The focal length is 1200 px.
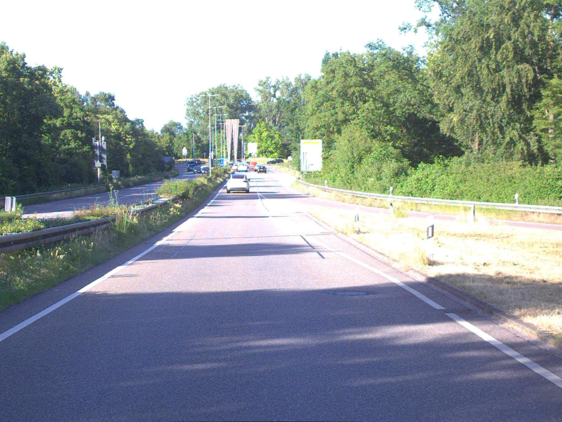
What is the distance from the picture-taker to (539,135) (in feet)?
244

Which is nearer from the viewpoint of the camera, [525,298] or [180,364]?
[180,364]

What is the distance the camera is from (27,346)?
38.6 ft

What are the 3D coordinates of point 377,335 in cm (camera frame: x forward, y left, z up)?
(1299, -104, -133)

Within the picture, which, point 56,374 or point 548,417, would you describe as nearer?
point 548,417

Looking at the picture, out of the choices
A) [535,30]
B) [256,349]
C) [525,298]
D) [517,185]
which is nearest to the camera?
[256,349]

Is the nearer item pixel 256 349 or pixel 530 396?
pixel 530 396

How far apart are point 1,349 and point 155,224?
96.5 feet

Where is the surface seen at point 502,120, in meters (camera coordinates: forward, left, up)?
(74.51, -13.68, 5.55)

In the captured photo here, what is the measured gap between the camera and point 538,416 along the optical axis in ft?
27.2

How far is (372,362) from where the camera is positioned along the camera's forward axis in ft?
35.7

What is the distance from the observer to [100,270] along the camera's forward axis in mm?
22927

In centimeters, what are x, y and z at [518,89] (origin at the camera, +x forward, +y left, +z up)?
(7195, -1416, 720)

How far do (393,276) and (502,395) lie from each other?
1229cm

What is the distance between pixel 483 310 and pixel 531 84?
5917 cm

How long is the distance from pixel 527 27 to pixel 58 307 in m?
62.1

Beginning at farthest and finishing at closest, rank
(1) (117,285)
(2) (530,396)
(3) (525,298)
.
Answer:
(1) (117,285), (3) (525,298), (2) (530,396)

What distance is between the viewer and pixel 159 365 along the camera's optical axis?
1061 centimetres

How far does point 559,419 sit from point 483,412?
55 centimetres

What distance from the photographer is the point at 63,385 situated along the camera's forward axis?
945 centimetres

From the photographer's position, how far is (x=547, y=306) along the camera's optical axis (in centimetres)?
1526

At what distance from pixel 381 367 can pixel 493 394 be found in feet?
5.07

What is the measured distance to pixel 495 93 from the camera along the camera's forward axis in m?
76.9
